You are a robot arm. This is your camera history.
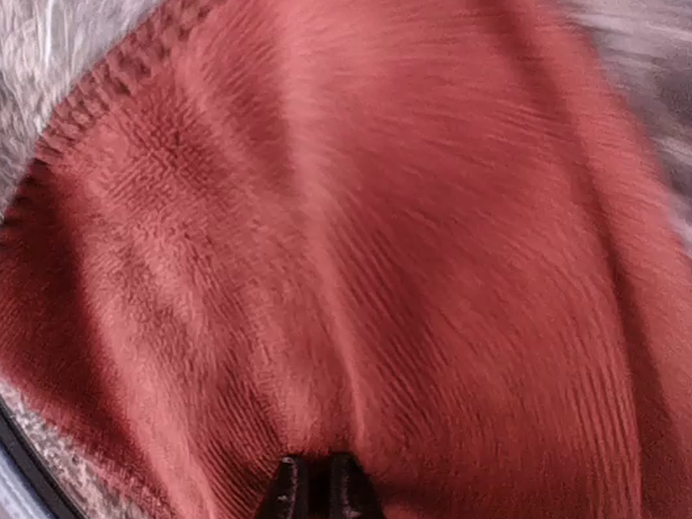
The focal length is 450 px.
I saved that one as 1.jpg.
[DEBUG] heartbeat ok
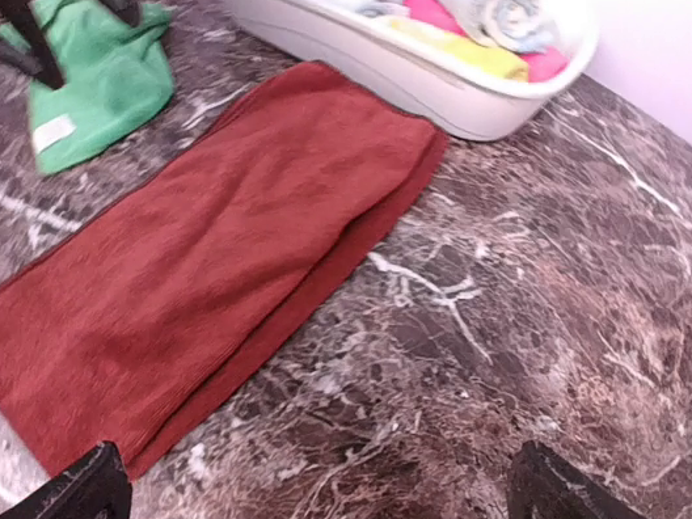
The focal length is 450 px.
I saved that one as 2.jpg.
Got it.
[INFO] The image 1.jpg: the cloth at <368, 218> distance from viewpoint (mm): 78
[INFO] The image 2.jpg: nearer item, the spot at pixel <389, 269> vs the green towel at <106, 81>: spot at pixel <389, 269>
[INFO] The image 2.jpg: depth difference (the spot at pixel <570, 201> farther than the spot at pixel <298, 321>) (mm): 85
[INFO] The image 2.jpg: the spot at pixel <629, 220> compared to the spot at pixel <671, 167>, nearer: spot at pixel <629, 220>
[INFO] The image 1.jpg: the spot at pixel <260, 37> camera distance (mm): 79
